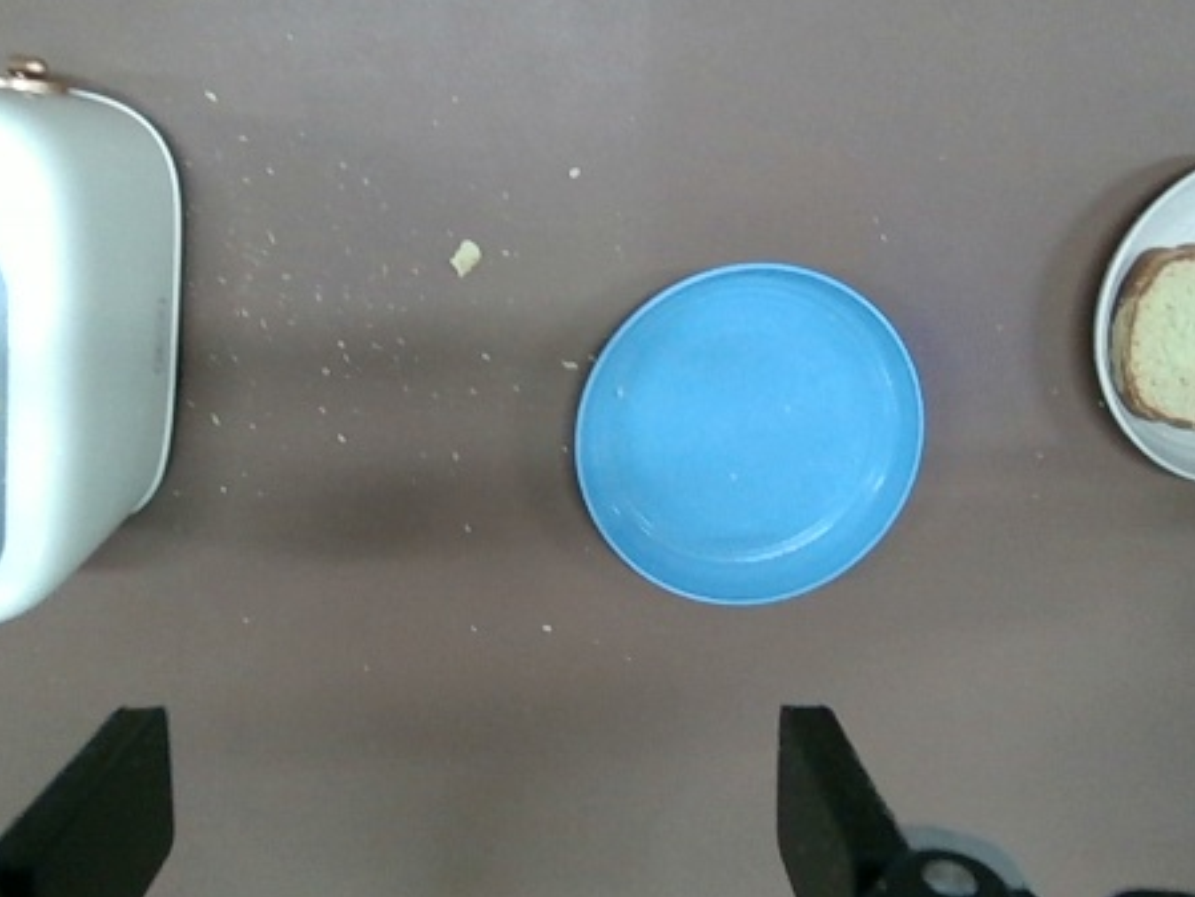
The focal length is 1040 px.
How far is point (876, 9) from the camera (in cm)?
55.9
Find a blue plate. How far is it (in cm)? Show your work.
Pixel: (751, 421)
Endpoints: (578, 433), (922, 433)
Apparent span = 922 - 578 = 344 px
Actual span ≈ 19.5 cm
Distance from the camera = focal length · actual span / apparent span = 1040 · 19.5 / 344 = 59.0 cm
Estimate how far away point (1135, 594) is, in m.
0.639
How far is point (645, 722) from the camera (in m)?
0.631
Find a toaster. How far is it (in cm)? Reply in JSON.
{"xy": [6, 206], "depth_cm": 39.1}
